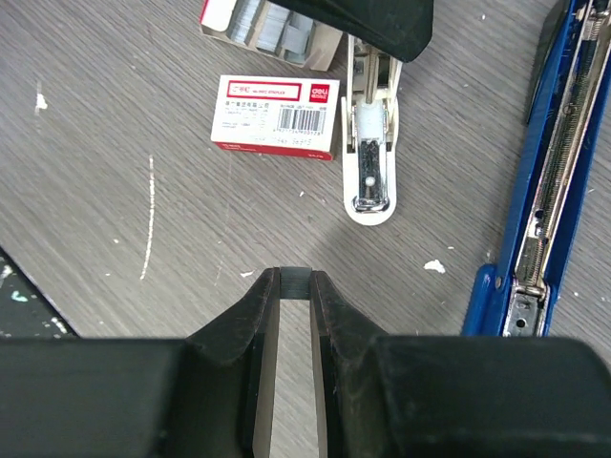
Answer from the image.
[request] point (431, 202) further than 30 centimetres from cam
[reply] no
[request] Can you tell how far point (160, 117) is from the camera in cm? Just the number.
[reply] 23.5
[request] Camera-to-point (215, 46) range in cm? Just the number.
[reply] 22.6
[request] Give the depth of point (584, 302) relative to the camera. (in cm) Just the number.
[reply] 18.3
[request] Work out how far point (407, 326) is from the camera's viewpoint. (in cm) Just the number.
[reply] 20.3
